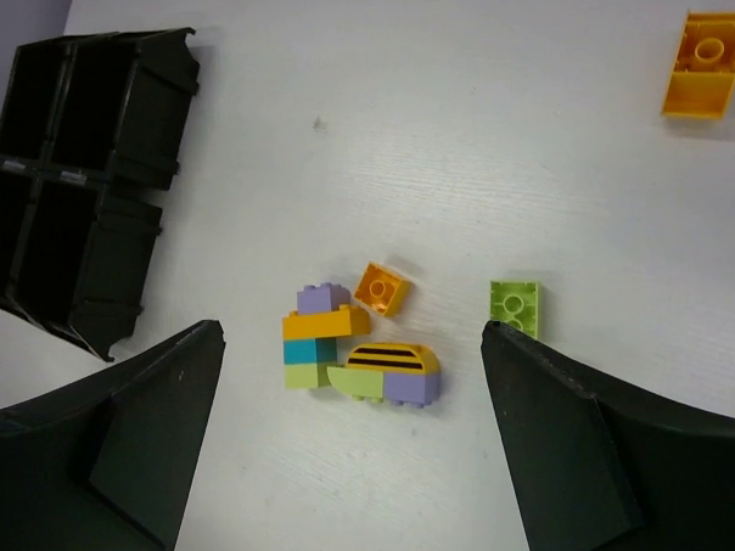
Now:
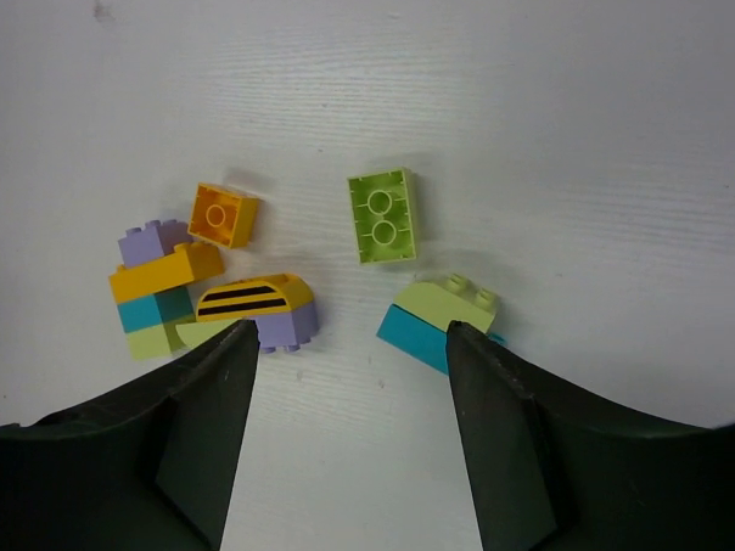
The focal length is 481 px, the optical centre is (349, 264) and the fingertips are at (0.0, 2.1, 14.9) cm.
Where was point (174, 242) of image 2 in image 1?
[340, 302]
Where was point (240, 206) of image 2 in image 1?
[399, 285]
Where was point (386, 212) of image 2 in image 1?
[517, 312]
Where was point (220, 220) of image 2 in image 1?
[380, 293]
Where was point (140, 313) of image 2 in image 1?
[300, 351]
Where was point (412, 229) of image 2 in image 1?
[537, 330]
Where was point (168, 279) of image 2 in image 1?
[330, 329]
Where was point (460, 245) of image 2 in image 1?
[573, 351]
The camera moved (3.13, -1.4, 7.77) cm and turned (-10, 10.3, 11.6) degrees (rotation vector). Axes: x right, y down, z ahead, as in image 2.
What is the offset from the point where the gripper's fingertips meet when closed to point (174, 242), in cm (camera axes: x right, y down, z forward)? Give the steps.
In image 1: (340, 302)
Lens distortion: small
Without the rotation = (340, 302) rotated by (10, -10.3, -11.6) degrees = (252, 228)
Disparity in x = 252 - 174 = 78 px
Pixels from centre = 252 - 349 = -97 px
Depth = (focal length · move right - pixels from centre · move ahead) / disparity = (481 · 3.13 - (-97) · 7.77) / 78 = (1505.53 - (-753.69)) / 78 = 2259.22 / 78 = 29.0 cm
Right of the camera = (x - centre x) · depth / focal length = (174 - 349) · 29.0 / 481 = -10.6 cm
Down from the camera = (y - centre y) · depth / focal length = (242 - 264) · 29.0 / 481 = -1.3 cm
From the fingertips = (right, down, depth) - fingertips = (-10.6, -1.3, 29.0) - (0.0, 2.1, 14.9) = (-10.6, -3.4, 14.1) cm
Is that point where the fingertips would close? no
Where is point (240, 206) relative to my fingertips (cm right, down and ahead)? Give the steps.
In image 1: (399, 285)
Lens distortion: small
Without the rotation = (399, 285) rotated by (10, -10.3, -11.6) degrees = (307, 199)
Disparity in x = 307 - 240 = 67 px
Pixels from centre = 307 - 349 = -42 px
Depth = (focal length · move right - pixels from centre · move ahead) / disparity = (481 · 3.13 - (-42) · 7.77) / 67 = (1505.53 - (-326.34)) / 67 = 1831.87 / 67 = 27.3 cm
Right of the camera = (x - centre x) · depth / focal length = (240 - 349) · 27.3 / 481 = -6.2 cm
Down from the camera = (y - centre y) · depth / focal length = (206 - 264) · 27.3 / 481 = -3.3 cm
From the fingertips = (right, down, depth) - fingertips = (-6.2, -3.3, 27.3) - (0.0, 2.1, 14.9) = (-6.2, -5.4, 12.4) cm
Is that point where the fingertips would close? no
